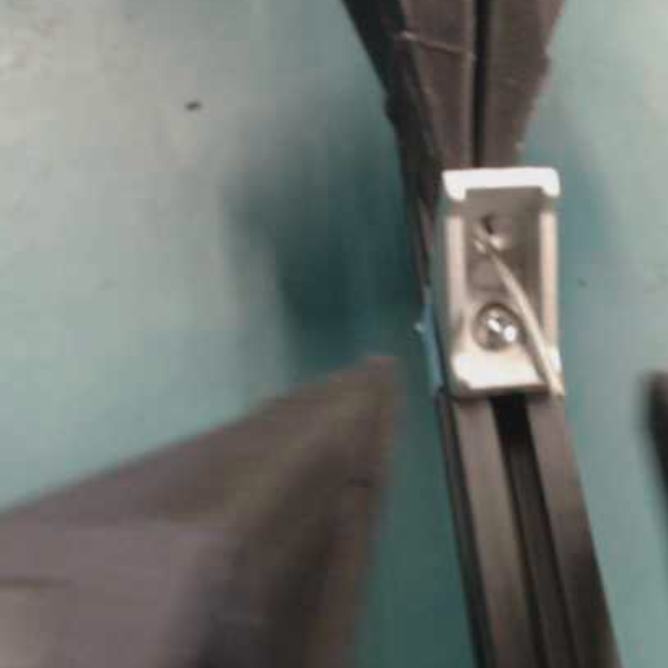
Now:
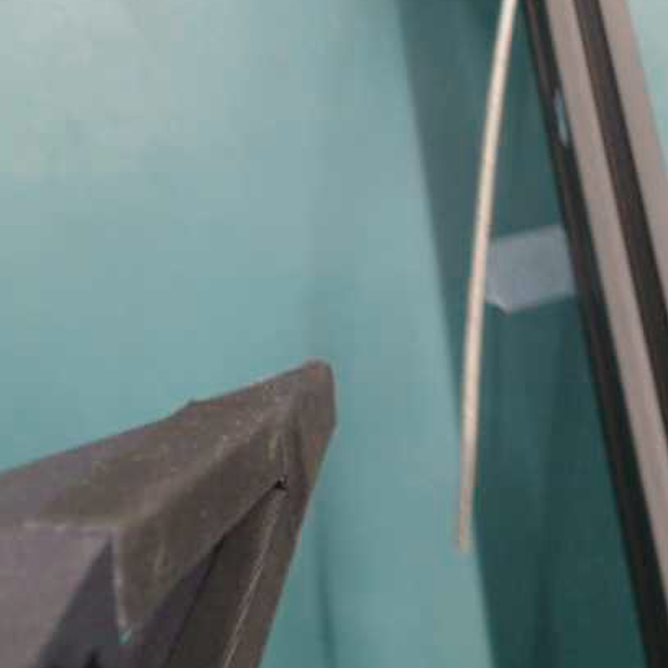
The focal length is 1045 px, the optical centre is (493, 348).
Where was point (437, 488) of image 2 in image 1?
out of view
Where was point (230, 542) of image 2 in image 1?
on the gripper
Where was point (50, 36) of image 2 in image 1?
out of view
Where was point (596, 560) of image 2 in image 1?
out of view
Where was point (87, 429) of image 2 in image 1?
out of view
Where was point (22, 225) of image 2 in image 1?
out of view
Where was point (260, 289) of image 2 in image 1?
out of view
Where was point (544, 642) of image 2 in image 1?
out of view
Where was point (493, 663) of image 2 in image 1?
out of view
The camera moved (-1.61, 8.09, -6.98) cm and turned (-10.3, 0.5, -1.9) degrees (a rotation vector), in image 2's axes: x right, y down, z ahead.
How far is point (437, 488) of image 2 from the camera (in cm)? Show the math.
Match in image 1: out of view, so can't triangulate
Estimated depth ≈ 22.5 cm
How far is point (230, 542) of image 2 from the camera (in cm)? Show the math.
Match in image 1: it moves with the camera, so can't triangulate
Estimated depth ≈ 14.0 cm
